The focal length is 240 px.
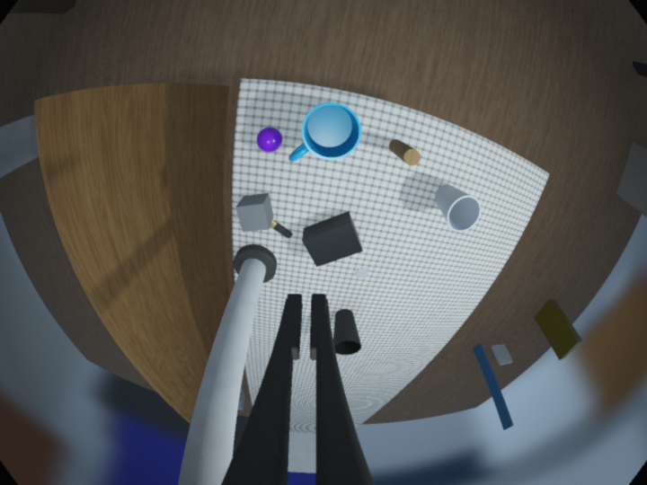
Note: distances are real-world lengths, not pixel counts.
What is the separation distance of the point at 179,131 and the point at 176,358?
2.876ft

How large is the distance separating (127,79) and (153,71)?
0.202 m

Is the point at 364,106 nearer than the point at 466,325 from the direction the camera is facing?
Yes

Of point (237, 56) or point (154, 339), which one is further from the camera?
point (237, 56)

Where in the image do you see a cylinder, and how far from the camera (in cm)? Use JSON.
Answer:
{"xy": [404, 152], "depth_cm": 29.5}

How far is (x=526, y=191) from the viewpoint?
395mm

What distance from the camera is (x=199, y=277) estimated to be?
1.055 meters

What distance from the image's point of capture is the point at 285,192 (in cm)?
40.7

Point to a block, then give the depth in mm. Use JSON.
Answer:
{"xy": [332, 239], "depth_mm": 408}

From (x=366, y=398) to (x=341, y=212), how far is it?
913 millimetres

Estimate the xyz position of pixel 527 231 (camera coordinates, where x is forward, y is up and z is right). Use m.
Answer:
(1.372, 0.084, 1.530)

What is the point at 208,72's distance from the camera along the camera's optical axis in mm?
874

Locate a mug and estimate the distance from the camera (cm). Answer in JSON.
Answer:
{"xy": [329, 132], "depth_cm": 34.8}

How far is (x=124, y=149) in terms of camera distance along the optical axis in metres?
0.405

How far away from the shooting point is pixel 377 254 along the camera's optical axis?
0.481 metres

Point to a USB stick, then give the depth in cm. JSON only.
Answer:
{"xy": [281, 229], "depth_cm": 43.7}

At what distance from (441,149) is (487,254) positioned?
11.57 inches

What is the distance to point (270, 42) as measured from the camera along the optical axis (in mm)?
820

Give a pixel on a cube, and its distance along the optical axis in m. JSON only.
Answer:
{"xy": [255, 212], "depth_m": 0.375}

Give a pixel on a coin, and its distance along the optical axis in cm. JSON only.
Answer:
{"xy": [361, 272], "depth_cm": 50.3}

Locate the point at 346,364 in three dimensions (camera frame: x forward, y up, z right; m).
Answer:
(0.725, -0.399, 0.075)

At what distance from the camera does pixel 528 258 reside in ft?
4.970
